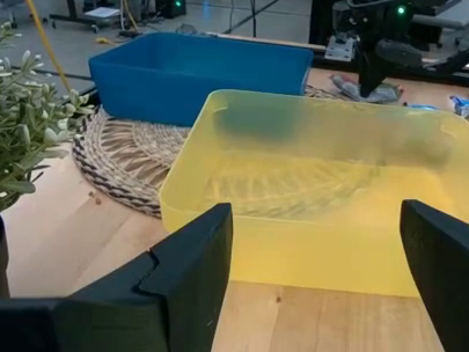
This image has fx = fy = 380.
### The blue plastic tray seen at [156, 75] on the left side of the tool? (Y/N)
Y

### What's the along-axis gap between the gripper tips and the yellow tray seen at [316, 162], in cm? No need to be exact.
29cm

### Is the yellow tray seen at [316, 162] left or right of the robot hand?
right

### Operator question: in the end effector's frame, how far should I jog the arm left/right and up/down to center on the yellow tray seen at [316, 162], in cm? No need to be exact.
right by 3cm, down by 10cm

